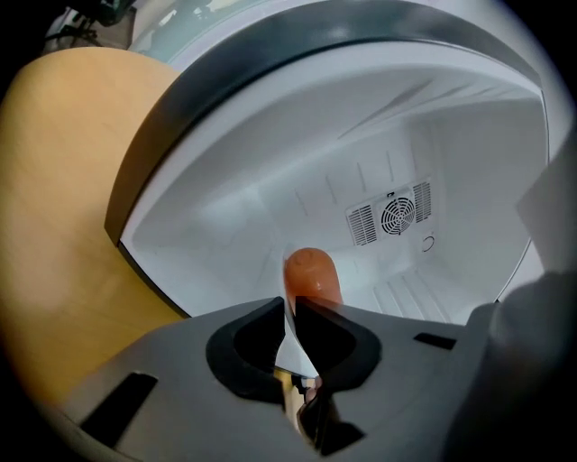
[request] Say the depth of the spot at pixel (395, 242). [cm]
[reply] 26.8 centimetres
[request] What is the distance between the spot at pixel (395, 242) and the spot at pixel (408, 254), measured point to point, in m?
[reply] 0.068 metres
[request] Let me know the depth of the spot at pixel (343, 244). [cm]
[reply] 28.6 centimetres
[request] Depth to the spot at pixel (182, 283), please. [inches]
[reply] 3.4 inches
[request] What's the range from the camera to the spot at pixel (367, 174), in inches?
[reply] 8.4 inches
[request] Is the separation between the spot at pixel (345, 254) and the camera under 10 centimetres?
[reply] No
